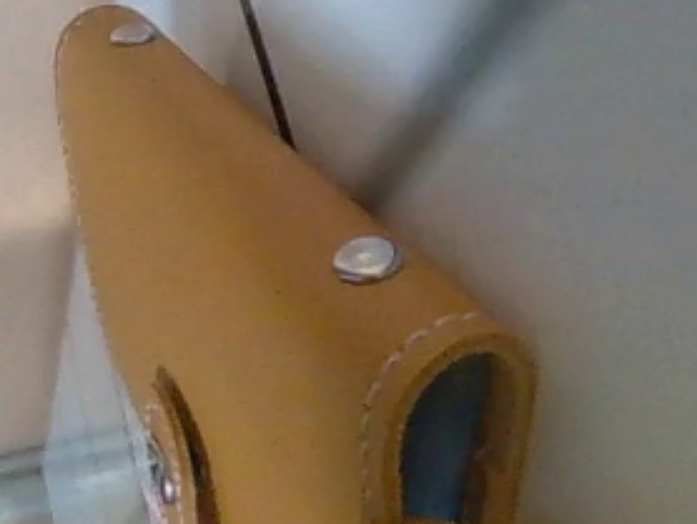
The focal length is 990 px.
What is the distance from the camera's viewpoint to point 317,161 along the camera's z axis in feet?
0.43

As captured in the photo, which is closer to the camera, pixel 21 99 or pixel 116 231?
pixel 116 231

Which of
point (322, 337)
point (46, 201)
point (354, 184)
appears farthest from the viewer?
point (46, 201)

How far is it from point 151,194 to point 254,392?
1.43 inches

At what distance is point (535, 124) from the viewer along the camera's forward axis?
0.277 feet

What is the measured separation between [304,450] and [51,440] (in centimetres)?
54.5

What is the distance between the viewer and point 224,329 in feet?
0.40

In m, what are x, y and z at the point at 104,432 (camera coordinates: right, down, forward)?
(-0.091, 0.063, 0.375)

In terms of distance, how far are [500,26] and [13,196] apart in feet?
0.90

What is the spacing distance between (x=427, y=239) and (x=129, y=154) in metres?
0.06

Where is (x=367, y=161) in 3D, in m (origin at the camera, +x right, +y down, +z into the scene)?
(0.002, -0.012, 0.117)

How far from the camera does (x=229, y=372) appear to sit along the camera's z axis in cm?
12.2

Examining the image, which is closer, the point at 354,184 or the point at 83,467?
the point at 354,184

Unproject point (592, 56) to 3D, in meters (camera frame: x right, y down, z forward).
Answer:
(0.019, -0.016, 0.076)

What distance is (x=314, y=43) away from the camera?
126mm

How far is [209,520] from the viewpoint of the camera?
5.68 inches

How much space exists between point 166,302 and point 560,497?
2.76 inches

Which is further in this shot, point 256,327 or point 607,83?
point 256,327

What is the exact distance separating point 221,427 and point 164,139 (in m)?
0.04

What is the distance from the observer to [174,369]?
14.7 cm

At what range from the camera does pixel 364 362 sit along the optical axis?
0.292 feet

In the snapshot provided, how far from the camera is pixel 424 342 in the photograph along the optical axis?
0.09 m

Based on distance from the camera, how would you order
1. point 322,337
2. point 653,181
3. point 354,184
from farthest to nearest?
point 354,184, point 322,337, point 653,181
